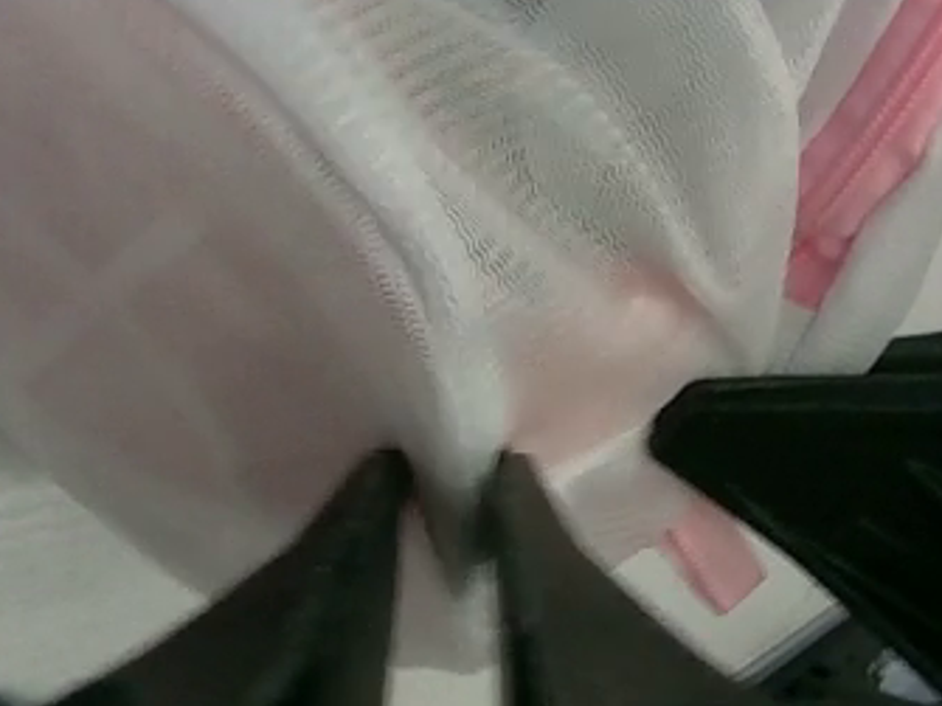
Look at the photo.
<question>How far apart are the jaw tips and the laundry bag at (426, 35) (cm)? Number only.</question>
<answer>5.7</answer>
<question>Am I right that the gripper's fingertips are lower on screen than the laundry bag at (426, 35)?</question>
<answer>yes</answer>
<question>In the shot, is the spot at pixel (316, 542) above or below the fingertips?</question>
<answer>below</answer>
